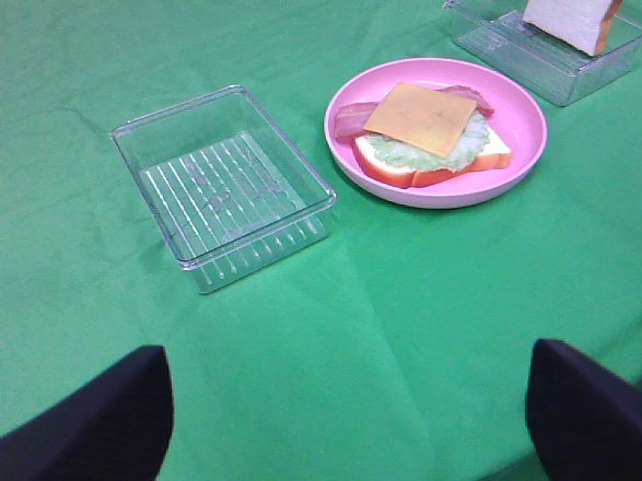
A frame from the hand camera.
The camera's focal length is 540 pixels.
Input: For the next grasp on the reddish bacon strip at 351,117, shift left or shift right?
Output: Right.
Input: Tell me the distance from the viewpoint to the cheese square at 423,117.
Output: Approx. 518 mm.
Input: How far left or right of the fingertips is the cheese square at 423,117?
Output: 79 mm to the right.
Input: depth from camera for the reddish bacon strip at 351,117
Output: Approx. 533 mm.
